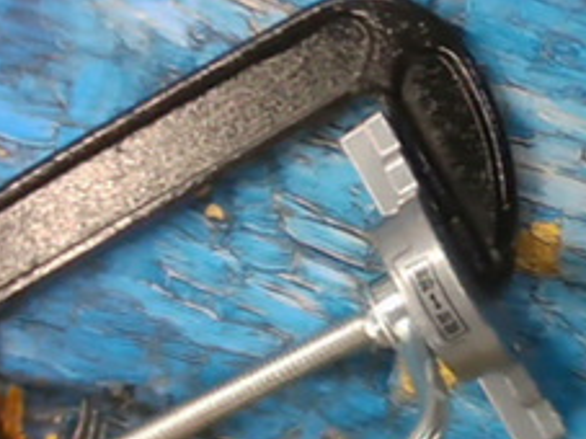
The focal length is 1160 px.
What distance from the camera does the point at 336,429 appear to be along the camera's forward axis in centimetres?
49.9

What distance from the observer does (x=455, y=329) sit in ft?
1.317

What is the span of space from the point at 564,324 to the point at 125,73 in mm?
214

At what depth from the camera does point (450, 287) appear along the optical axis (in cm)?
39.9

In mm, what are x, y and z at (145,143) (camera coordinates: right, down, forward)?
(-59, -31, 507)

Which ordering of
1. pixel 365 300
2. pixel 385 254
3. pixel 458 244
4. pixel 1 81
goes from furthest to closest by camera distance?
pixel 1 81
pixel 365 300
pixel 458 244
pixel 385 254

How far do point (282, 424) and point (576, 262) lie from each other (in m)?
0.144

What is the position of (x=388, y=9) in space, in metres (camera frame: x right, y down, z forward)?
(0.039, -0.086, 0.483)

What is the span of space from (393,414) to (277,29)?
167mm

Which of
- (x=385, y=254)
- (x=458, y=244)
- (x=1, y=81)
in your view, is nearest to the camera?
(x=385, y=254)

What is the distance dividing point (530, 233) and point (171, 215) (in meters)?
0.154

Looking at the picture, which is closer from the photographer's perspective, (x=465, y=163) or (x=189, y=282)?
(x=465, y=163)

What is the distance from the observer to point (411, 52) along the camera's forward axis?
0.479 metres

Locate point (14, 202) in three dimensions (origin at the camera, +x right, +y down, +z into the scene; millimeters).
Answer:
(-115, -6, 524)

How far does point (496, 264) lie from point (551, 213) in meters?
0.033

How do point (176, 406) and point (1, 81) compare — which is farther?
point (1, 81)

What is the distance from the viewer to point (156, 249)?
0.520 metres

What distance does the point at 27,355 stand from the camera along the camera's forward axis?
535 mm

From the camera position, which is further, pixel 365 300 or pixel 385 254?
pixel 365 300

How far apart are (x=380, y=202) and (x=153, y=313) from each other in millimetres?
122

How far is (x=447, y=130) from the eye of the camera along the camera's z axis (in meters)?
0.473

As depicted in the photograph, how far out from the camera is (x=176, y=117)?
0.503 meters

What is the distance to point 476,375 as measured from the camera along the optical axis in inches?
16.63
